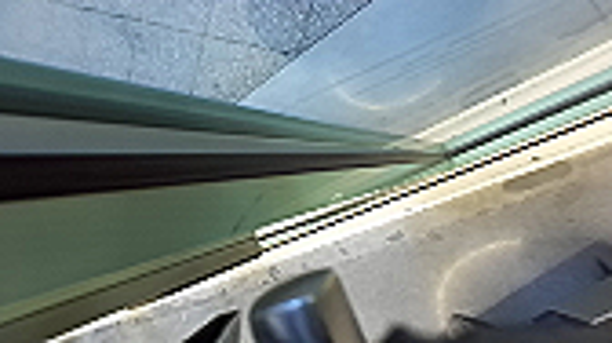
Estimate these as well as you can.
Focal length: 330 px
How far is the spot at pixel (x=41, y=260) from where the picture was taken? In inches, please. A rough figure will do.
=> About 6 in.
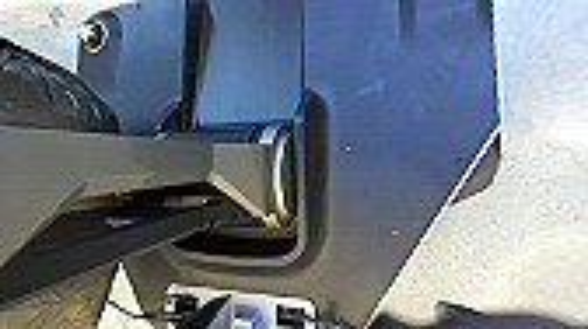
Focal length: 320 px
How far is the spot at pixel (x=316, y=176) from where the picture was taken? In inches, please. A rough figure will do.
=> About 15 in.
